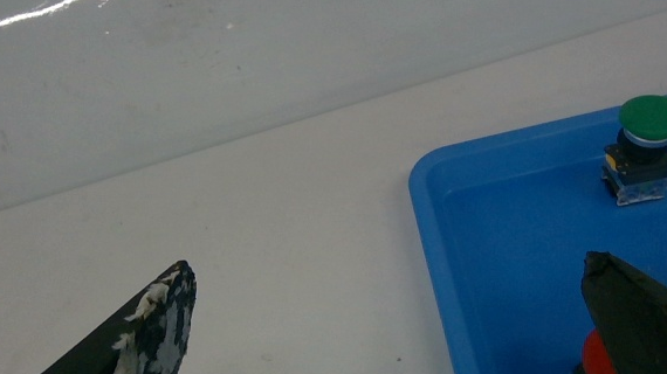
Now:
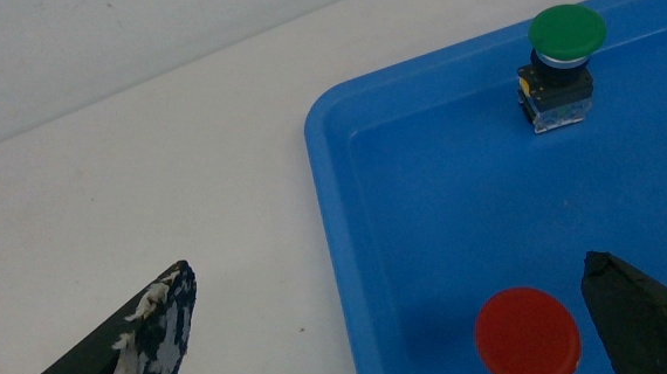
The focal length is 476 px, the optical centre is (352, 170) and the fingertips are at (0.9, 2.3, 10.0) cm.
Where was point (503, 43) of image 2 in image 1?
[586, 126]
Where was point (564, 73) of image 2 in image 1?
[649, 151]
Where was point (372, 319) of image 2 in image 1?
[475, 349]
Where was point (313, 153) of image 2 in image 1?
[416, 203]
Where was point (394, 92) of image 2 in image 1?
[488, 159]
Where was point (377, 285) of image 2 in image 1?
[474, 323]
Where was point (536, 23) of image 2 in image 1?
[626, 108]
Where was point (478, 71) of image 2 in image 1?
[562, 149]
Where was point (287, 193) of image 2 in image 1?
[387, 238]
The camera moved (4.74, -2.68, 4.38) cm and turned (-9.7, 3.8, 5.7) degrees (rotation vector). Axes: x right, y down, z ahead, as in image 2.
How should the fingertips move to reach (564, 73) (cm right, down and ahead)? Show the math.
In image 1: (649, 151)
Lens distortion: small
Without the rotation = (649, 151) rotated by (9.7, -3.8, -5.7) degrees = (607, 44)
Parallax in x = 607 - 564 = 43 px
Pixels from centre = 607 - 352 = 255 px
Depth = (focal length · move right - pixels from centre · move ahead) / parallax = (476 · 4.74 - 255 · 4.38) / 43 = (2256.24 - 1116.9) / 43 = 1139.34 / 43 = 26.5 cm
Right of the camera = (x - centre x) · depth / focal length = (564 - 352) · 26.5 / 476 = 11.8 cm
Down from the camera = (y - centre y) · depth / focal length = (73 - 170) · 26.5 / 476 = -5.4 cm
Offset = (right, down, depth) - fingertips = (11.8, -5.4, 26.5) - (0.9, 2.3, 10.0) = (10.9, -7.7, 16.5) cm
Is that point where the fingertips would close? no
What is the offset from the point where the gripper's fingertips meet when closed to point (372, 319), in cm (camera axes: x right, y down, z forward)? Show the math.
In image 1: (475, 349)
Lens distortion: small
Without the rotation = (475, 349) rotated by (9.7, -3.8, -5.7) degrees = (449, 249)
Parallax in x = 449 - 372 = 77 px
Pixels from centre = 449 - 352 = 97 px
Depth = (focal length · move right - pixels from centre · move ahead) / parallax = (476 · 4.74 - 97 · 4.38) / 77 = (2256.24 - 424.86) / 77 = 1831.38 / 77 = 23.8 cm
Right of the camera = (x - centre x) · depth / focal length = (372 - 352) · 23.8 / 476 = 1.0 cm
Down from the camera = (y - centre y) · depth / focal length = (319 - 170) · 23.8 / 476 = 7.5 cm
Offset = (right, down, depth) - fingertips = (1.0, 7.5, 23.8) - (0.9, 2.3, 10.0) = (0.1, 5.2, 13.8) cm
Is that point where the fingertips would close? no
